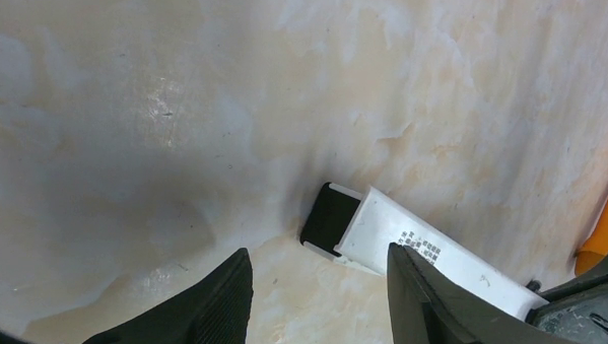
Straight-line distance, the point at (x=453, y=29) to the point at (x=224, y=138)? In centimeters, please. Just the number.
13.8
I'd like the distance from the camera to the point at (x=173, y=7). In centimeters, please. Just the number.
12.9
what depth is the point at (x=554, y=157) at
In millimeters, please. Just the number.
372
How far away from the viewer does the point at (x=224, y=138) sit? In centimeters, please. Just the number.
15.0
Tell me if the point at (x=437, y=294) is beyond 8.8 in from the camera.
No.
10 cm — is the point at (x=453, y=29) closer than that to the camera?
No.
